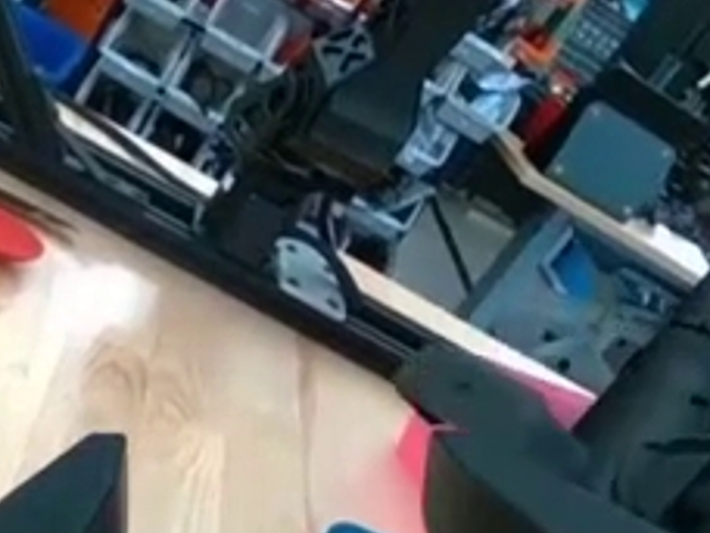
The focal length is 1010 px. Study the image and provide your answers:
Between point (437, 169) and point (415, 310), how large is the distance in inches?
59.82

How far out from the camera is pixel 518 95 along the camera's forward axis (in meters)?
2.258

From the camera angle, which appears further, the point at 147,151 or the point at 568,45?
the point at 568,45

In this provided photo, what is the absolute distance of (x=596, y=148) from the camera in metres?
2.226

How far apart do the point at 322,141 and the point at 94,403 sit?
0.217m

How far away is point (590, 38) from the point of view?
2311 millimetres

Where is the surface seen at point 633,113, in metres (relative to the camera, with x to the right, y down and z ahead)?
(0.559, -0.313, 2.220)

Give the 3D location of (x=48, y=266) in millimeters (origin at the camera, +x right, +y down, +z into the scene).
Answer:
(-169, 0, 534)

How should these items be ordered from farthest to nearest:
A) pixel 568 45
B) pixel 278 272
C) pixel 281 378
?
pixel 568 45 → pixel 278 272 → pixel 281 378

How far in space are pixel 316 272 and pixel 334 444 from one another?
0.153m

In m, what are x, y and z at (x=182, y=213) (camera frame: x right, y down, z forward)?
(-0.116, -0.035, 0.661)

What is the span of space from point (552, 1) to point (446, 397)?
2051 mm

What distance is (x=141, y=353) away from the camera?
51.9cm

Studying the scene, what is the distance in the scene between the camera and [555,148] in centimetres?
224.4

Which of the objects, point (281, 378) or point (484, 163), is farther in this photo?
point (484, 163)

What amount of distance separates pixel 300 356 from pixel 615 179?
1.741m

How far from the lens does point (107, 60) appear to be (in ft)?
7.257

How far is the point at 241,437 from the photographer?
1.681ft

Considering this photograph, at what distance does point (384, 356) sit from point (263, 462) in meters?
0.184

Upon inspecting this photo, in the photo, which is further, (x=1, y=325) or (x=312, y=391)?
(x=312, y=391)

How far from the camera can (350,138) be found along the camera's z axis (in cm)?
59.3

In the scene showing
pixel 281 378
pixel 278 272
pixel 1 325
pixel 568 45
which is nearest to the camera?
pixel 1 325

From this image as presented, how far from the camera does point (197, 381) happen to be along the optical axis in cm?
53.0
